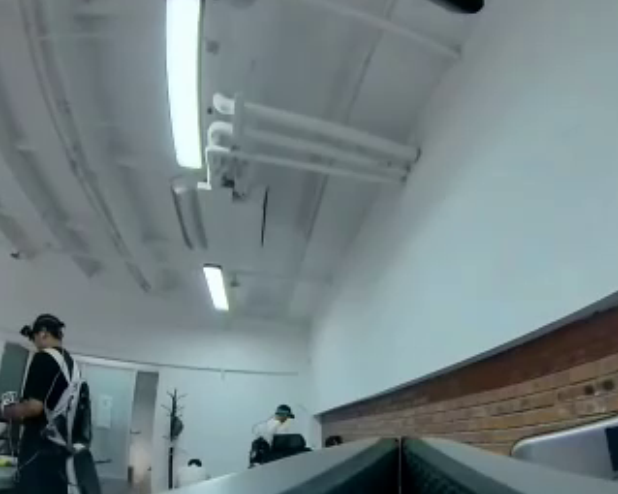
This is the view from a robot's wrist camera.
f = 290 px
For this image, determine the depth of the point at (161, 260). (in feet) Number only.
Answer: 15.6
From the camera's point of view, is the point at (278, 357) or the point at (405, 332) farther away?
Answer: point at (278, 357)
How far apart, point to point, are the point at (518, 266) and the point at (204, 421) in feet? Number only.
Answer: 17.3
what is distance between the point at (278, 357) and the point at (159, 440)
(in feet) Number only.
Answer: 8.1
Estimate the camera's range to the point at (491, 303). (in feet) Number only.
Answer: 3.3
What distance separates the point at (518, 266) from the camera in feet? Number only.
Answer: 3.0
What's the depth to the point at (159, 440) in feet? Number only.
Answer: 13.6
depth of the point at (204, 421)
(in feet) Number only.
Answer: 14.8
